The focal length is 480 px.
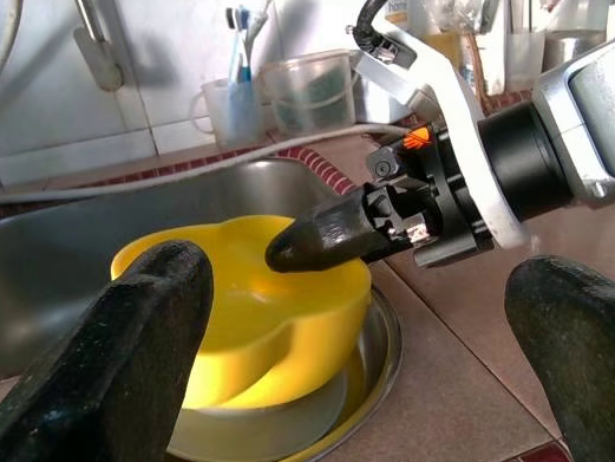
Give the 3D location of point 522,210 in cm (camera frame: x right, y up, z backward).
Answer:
(8.6, 0.8, -18.4)

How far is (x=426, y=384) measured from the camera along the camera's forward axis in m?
0.22

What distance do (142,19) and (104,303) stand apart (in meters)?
0.60

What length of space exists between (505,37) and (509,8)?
37 mm

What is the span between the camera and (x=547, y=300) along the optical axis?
0.279 feet

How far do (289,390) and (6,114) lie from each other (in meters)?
0.56

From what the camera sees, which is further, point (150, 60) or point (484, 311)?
point (150, 60)

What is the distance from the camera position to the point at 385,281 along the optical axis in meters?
0.29

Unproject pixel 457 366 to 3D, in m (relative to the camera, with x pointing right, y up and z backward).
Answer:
(0.072, -0.065, -0.223)

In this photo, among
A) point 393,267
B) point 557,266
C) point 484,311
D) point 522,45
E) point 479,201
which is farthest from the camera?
point 522,45

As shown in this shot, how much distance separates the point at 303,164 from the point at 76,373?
0.50 m

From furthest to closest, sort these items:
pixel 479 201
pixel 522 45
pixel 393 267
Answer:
1. pixel 522 45
2. pixel 393 267
3. pixel 479 201

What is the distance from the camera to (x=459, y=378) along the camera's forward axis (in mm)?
217

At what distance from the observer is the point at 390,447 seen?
19.2 cm

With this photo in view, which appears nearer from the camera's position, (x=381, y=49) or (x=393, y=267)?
(x=381, y=49)

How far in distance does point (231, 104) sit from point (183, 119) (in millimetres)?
91

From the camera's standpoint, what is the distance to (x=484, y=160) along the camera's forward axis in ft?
0.57

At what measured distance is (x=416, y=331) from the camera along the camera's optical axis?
9.83 inches

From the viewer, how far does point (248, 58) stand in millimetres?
567

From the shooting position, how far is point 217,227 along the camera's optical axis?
254mm

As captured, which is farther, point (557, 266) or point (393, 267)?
point (393, 267)

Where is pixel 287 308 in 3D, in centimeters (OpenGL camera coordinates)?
(-0.9, -3.6, -22.0)
